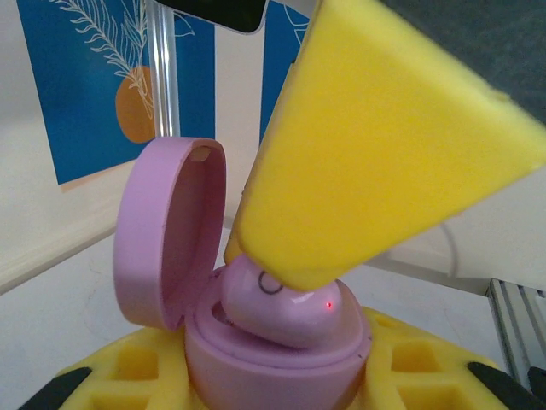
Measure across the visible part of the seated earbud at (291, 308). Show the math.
Real size: about 2.2 cm
Endpoints: (222, 287), (337, 322)
Apparent size = sqrt((337 - 222)^2 + (322 - 287)^2) = 120 px
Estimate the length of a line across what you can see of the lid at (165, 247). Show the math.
Real size: about 3.5 cm
Endpoints: (152, 327), (183, 138)
Apparent size = sqrt((183 - 152)^2 + (327 - 138)^2) = 192 px
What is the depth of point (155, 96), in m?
0.746
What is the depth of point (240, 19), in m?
0.111
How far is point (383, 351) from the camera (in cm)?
6.4
